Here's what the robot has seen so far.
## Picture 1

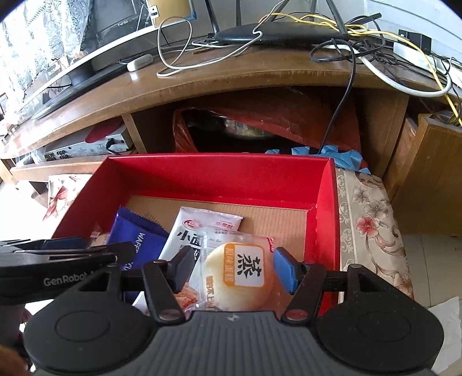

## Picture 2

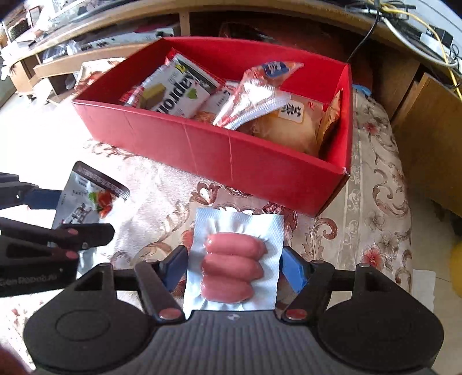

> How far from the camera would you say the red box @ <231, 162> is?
about 16.0 cm
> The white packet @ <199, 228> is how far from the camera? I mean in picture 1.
about 22.0 cm
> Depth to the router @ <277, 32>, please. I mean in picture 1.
about 25.9 cm
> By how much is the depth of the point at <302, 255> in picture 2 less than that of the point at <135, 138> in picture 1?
14.3 cm
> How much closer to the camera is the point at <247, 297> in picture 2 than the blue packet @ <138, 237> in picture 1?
8.5 cm
